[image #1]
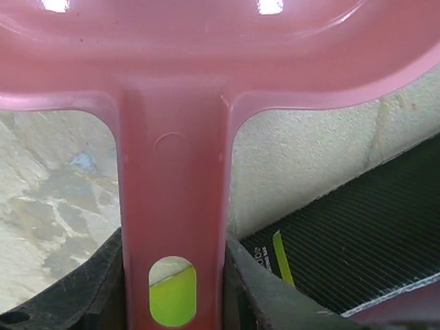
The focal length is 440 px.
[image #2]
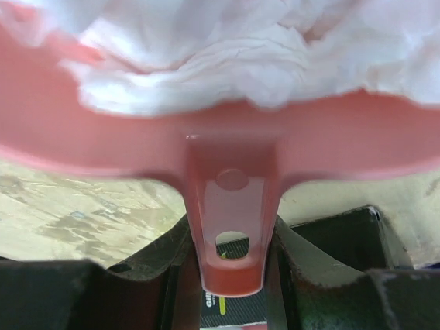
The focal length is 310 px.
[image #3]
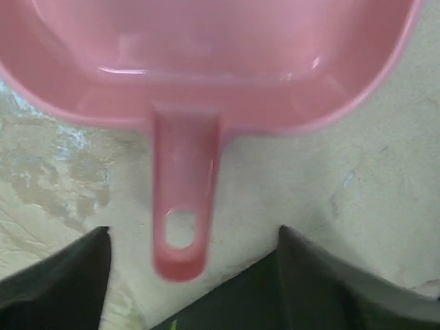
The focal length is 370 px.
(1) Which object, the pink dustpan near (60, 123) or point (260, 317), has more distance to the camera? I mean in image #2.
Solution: Point (260, 317)
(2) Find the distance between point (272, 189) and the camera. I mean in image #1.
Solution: 184 mm
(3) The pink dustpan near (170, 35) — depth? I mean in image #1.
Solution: 124 mm
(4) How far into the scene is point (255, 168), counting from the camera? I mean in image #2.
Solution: 91 mm
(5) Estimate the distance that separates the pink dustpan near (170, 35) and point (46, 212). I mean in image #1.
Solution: 99 mm
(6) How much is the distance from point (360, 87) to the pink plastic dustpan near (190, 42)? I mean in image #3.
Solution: 70 mm
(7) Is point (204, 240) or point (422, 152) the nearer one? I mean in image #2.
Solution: Point (422, 152)
